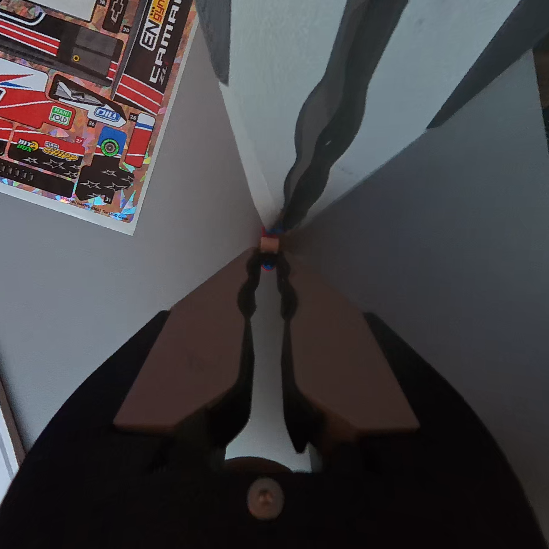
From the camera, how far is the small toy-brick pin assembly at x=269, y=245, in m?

approx. 0.141 meters

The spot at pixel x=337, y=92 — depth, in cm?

approx. 14.8 centimeters

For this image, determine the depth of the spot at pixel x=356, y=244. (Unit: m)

approx. 0.158 meters

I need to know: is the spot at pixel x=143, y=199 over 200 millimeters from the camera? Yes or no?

no

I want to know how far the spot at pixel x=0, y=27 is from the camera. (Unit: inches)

approx. 5.7 inches

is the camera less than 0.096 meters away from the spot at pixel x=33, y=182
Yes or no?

no

